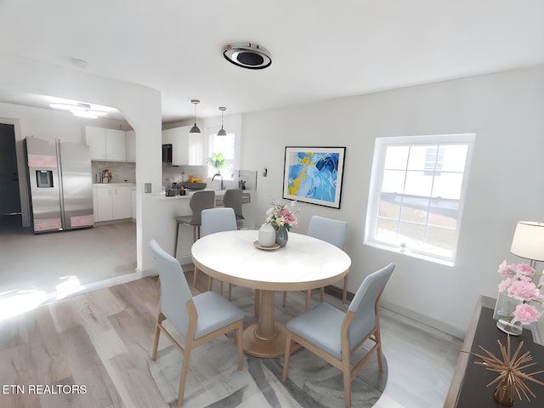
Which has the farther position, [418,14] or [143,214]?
[143,214]

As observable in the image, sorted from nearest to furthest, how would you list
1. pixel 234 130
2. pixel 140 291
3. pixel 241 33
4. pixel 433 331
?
pixel 241 33
pixel 433 331
pixel 140 291
pixel 234 130

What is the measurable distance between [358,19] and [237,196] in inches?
106

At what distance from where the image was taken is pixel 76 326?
225cm

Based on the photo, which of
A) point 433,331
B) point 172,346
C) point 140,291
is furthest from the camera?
point 140,291

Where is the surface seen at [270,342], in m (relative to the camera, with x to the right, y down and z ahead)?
(-0.01, 1.19, 2.15)

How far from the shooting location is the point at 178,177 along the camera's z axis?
19.4 feet

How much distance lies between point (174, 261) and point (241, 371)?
3.46 ft

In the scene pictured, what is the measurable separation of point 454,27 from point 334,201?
78.8 inches

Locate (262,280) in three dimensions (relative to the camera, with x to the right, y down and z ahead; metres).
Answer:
(-0.06, 0.49, 1.62)

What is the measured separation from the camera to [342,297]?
10.1ft

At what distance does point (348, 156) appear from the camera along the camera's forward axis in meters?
3.01

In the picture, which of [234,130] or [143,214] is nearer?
[143,214]

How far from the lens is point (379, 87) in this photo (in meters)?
2.55

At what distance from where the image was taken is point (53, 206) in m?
4.86

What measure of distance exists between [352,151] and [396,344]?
2.02 metres

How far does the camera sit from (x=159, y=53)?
79.3 inches

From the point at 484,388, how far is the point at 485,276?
1462 millimetres

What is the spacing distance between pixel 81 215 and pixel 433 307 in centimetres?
617

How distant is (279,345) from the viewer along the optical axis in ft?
6.98

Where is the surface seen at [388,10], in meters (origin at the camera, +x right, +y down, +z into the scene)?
(0.62, -1.03, 1.34)

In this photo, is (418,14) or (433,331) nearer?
(418,14)

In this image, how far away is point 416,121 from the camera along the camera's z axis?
2482 mm
